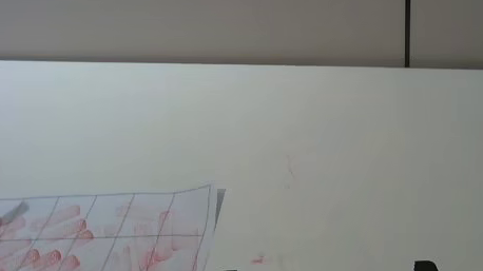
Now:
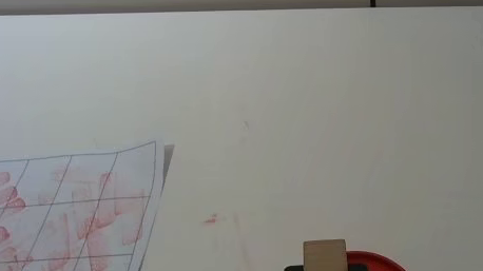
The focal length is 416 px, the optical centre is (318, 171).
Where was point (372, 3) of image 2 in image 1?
[406, 63]
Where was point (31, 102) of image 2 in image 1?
[98, 143]
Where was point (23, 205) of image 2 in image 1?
[91, 236]
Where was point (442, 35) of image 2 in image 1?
[470, 97]
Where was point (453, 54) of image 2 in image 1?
[481, 115]
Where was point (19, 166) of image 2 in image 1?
[88, 200]
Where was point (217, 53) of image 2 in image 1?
[265, 105]
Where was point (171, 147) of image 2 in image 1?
[223, 190]
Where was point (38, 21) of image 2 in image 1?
[105, 69]
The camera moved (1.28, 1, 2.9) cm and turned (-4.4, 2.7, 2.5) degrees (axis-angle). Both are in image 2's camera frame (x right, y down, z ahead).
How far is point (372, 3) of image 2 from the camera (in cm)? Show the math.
Match in image 1: (406, 63)
Lens distortion: small
Without the rotation = (406, 63) rotated by (4.4, -2.7, -2.5) degrees = (382, 26)
Disparity in y = 26 − 3 = 23 px
Pixels from centre = 26 − 171 = -145 px
Depth = (focal length × move down − pixels from centre × move ahead) / disparity = (416 × 1 − (-145) × 2.9) / 23 = (416 − (-420.5)) / 23 = 836.5 / 23 = 36.4 cm
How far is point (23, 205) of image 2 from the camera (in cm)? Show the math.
Match in image 1: (91, 236)
Lens distortion: small
Without the rotation = (91, 236) rotated by (4.4, -2.7, -2.5) degrees = (70, 215)
Disparity in x = 70 − 23 = 47 px
Pixels from centre = 70 − 318 = -248 px
Depth = (focal length × move right − pixels from centre × move ahead) / disparity = (416 × 1.28 − (-248) × 2.9) / 47 = (532.48 − (-719.2)) / 47 = 1251.68 / 47 = 26.6 cm
